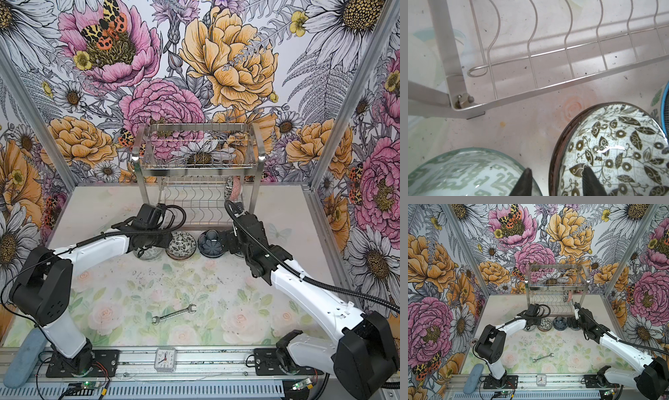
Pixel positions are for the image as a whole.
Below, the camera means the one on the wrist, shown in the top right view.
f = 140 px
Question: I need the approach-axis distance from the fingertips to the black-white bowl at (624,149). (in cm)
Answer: The remaining forward travel before the fingers are even with the black-white bowl at (624,149) is 4.9 centimeters.

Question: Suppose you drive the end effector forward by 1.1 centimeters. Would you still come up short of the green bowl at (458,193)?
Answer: Yes

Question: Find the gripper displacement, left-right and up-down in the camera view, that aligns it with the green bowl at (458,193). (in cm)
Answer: Lining up the fingers on the green bowl at (458,193) means moving them 9.6 centimeters left and 5.6 centimeters down.

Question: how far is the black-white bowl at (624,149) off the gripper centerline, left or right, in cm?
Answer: The left/right displacement of the black-white bowl at (624,149) relative to the tool tip is 7.1 centimeters right.

